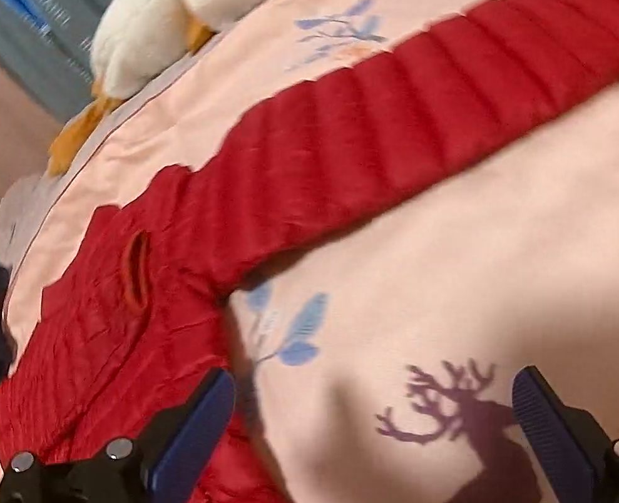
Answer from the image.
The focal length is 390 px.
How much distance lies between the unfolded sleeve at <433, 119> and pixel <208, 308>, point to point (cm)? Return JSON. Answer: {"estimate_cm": 16.3}
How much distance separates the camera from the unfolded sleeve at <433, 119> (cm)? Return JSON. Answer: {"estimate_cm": 19.3}
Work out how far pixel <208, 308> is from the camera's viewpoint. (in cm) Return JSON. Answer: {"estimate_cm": 21.5}
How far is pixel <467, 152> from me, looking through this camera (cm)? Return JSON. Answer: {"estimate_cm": 17.6}
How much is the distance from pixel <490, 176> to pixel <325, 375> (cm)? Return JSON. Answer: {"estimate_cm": 12.4}
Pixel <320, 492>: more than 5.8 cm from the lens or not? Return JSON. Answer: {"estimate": true}
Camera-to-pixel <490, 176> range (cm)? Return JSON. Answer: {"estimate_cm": 17.2}
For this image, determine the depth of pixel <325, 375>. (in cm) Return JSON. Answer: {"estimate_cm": 16.9}
